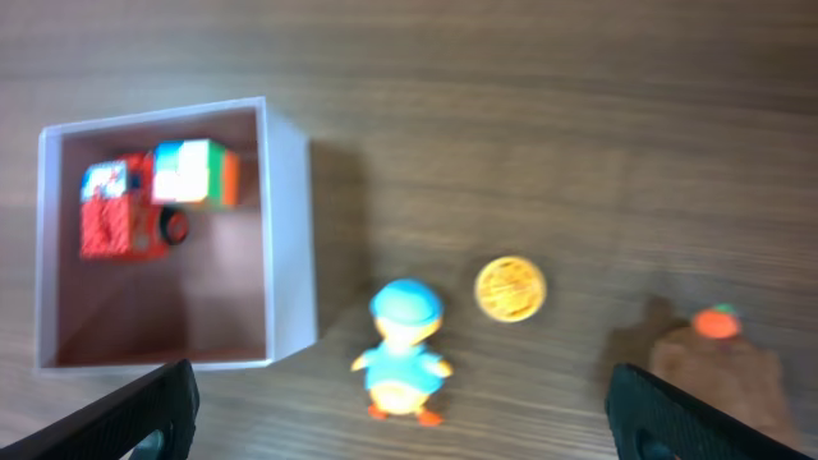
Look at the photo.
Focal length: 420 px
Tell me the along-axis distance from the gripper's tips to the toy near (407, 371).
172 mm forward.
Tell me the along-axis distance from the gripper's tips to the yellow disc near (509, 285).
210 mm forward.
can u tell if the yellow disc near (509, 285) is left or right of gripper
Pretty sure it's right.
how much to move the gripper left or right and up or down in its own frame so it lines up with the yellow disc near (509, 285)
Move the gripper 81 mm right and 107 mm down.
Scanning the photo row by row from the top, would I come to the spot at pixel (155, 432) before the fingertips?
No.
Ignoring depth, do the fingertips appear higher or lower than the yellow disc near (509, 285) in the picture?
In the picture, the fingertips appear lower than the yellow disc near (509, 285).
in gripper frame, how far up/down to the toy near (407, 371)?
The gripper's vertical error to the toy near (407, 371), expressed in its own frame, is 161 mm down.
